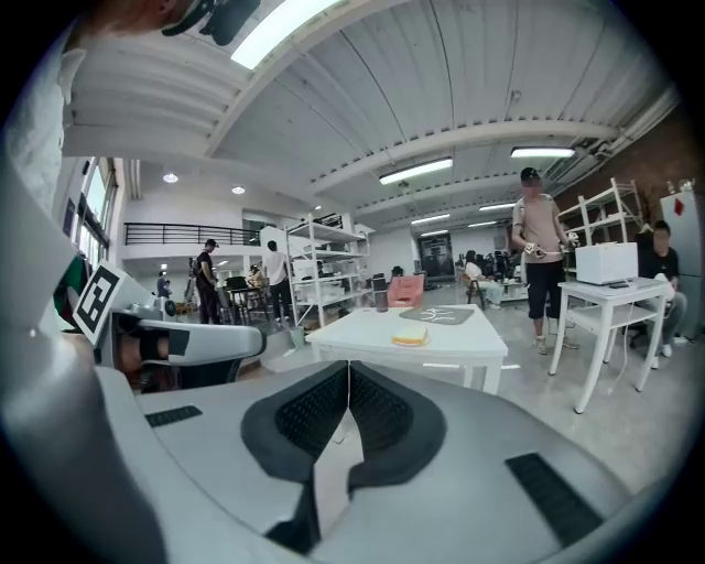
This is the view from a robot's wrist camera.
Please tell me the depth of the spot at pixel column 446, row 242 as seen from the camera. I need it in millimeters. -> 5912 mm.
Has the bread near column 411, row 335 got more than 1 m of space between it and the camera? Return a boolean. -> False
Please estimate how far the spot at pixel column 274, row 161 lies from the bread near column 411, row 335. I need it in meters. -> 3.044 m.
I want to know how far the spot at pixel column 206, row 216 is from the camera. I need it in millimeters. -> 5748 mm.
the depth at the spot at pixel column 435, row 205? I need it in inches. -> 190.4 in.
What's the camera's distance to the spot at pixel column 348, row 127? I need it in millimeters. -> 1766 mm.
